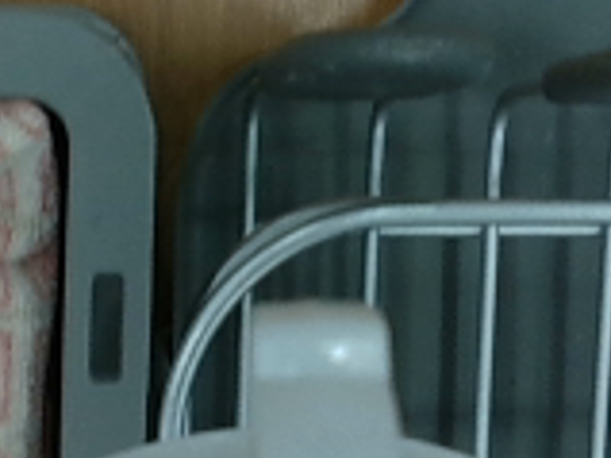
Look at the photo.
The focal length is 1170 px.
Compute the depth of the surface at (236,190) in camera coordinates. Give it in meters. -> 0.308 meters
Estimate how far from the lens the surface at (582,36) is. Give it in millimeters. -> 322 millimeters
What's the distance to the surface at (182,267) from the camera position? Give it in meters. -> 0.308 meters
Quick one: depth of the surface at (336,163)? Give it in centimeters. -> 31.4 centimeters
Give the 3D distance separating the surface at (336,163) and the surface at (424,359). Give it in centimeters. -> 5.9 centimeters
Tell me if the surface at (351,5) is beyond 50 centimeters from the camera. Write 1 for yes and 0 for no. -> 0
